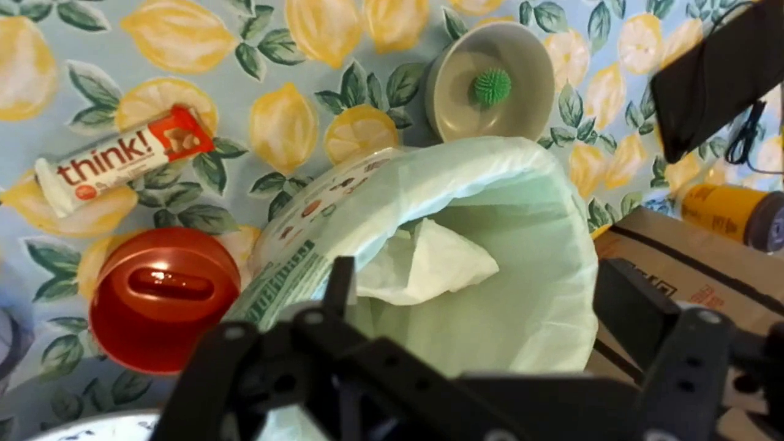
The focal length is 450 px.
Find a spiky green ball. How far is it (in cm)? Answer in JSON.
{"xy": [492, 87], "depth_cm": 48.1}
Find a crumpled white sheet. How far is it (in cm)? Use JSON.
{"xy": [441, 266], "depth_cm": 36.2}
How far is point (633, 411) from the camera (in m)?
0.077
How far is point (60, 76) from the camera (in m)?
0.364
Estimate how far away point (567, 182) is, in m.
0.325
